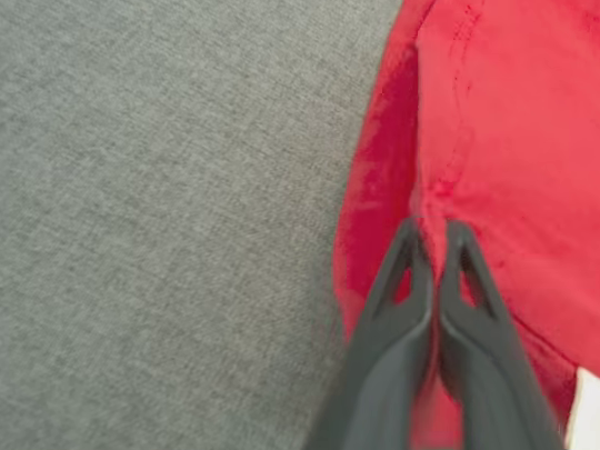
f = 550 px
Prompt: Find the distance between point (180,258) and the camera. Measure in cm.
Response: It's about 13 centimetres away.

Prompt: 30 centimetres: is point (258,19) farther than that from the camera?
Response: Nope

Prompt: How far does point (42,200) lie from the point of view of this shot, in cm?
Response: Somewhere near 13 centimetres.

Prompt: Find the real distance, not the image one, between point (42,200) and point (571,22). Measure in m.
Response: It's about 0.17 metres.

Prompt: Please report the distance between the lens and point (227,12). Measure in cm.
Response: The depth is 16 centimetres.

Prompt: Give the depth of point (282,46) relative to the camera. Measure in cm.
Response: I'd say 16 centimetres.

